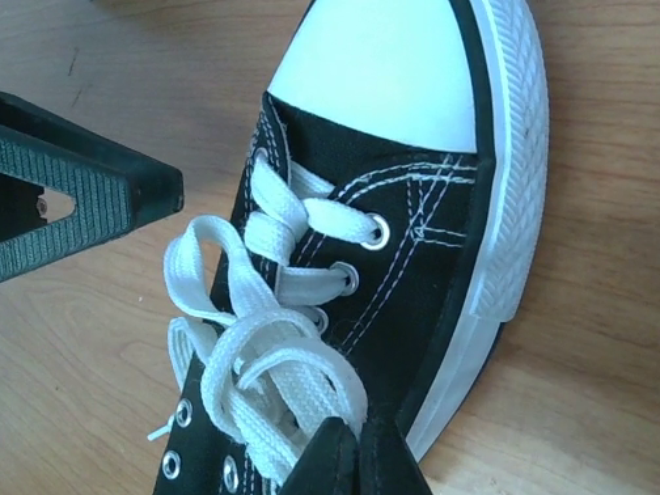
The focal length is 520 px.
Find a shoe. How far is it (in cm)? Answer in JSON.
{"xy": [369, 284], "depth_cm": 13.3}
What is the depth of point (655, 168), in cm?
12.3
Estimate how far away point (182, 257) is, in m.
0.139
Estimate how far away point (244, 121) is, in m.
0.209
